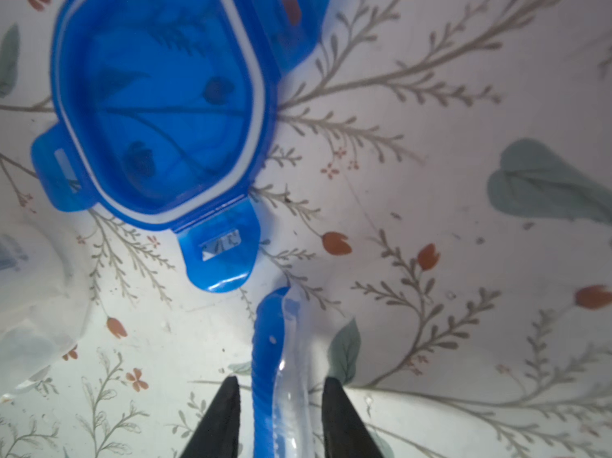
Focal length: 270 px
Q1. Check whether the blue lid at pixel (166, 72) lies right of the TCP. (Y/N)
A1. N.

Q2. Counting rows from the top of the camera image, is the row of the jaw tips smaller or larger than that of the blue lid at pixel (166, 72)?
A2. Larger.

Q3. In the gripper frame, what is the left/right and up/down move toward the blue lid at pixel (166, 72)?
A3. Left by 4.1 cm / up by 9.4 cm.

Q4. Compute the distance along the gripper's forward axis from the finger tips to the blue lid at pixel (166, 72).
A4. 4.7 cm.

